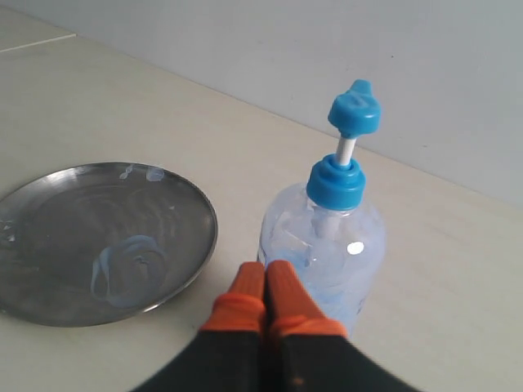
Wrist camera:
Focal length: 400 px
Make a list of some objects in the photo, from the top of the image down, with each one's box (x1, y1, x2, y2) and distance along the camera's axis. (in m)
- clear blue pump bottle: [258, 80, 386, 332], 0.258 m
- dark metal plate: [0, 163, 217, 327], 0.471 m

